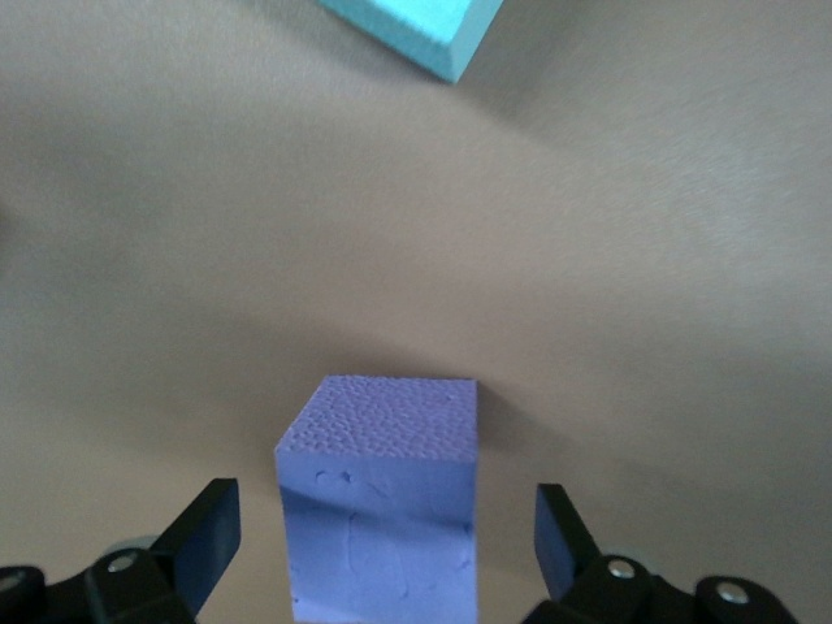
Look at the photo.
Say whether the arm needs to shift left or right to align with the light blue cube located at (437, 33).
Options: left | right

right

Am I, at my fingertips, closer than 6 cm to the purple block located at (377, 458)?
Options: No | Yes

Yes

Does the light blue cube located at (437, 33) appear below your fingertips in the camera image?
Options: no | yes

no

